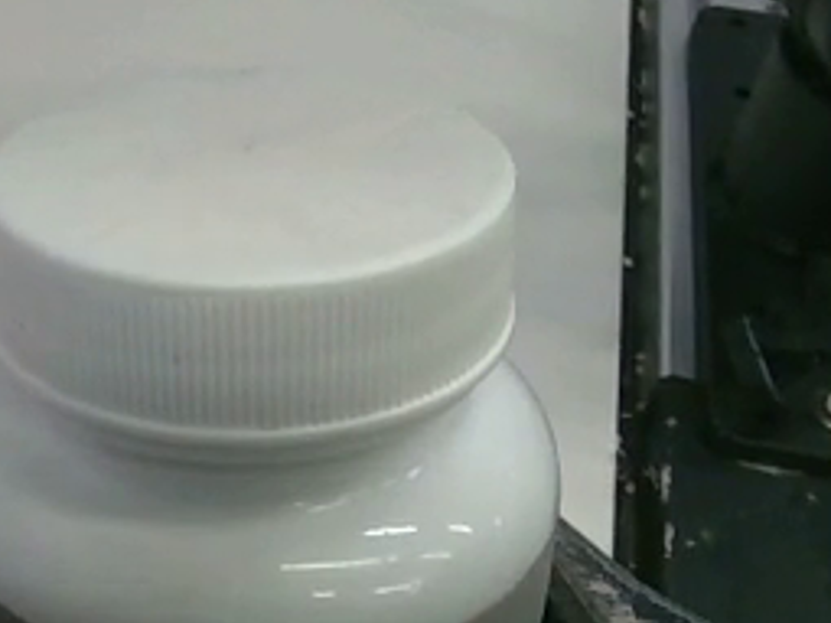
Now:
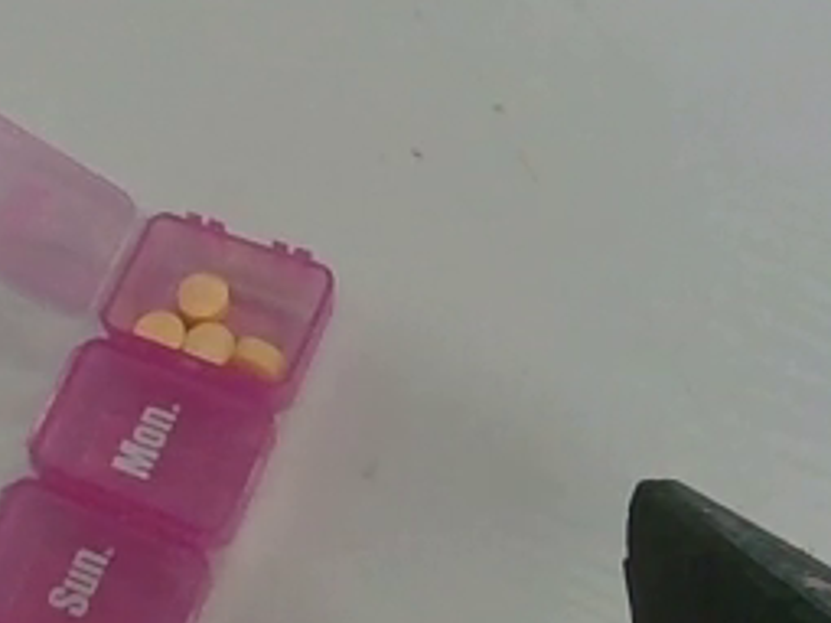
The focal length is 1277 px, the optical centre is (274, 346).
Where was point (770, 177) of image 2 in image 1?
out of view
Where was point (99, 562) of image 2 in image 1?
out of view
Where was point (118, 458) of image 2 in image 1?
out of view
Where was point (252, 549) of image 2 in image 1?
out of view
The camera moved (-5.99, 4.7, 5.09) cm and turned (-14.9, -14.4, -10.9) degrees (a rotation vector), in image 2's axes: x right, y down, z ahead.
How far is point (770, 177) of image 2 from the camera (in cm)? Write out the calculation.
Same point in image 1: out of view, so can't triangulate
Depth by eye ≈ 25.8 cm
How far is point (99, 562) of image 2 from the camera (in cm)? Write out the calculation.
Same point in image 1: out of view, so can't triangulate
Depth by eye ≈ 21.3 cm
